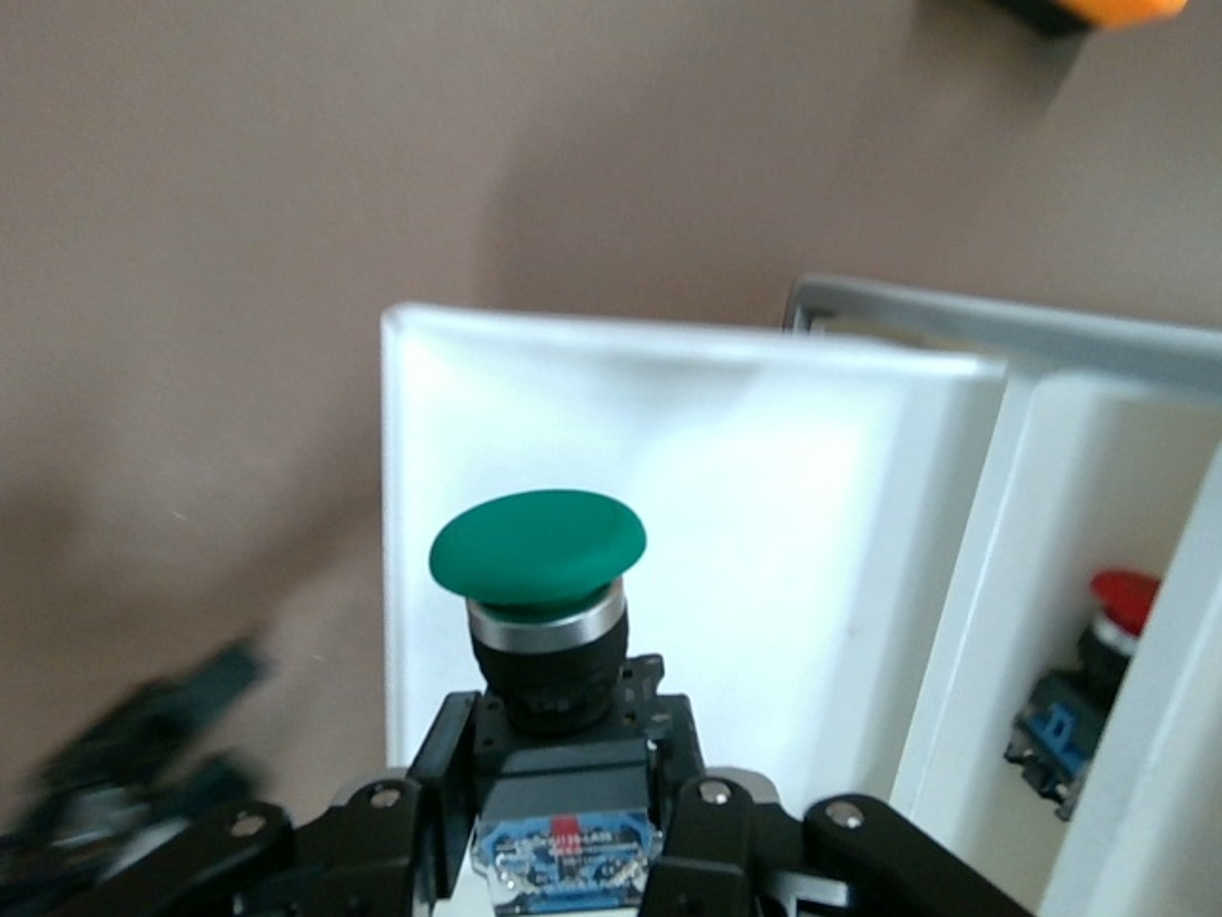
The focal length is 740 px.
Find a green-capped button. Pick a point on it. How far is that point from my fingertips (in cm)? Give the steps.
Where the fingertips would meet: at (566, 730), depth ≈ 16.4 cm
Green-capped button: at (537, 549), depth ≈ 12.9 cm
Forward = object depth - fingertip depth = 12.9 - 16.4 = -3.5 cm
Right of the fingertips ≈ -0.3 cm
Down from the fingertips ≈ -4.4 cm
Straight-line distance = √(forward² + right² + down²) = √((-3.5)² + (-0.3)² + (-4.4)²) = 5.6 cm
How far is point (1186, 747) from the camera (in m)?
0.16
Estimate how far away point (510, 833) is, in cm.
13.3
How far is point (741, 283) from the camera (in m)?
0.34
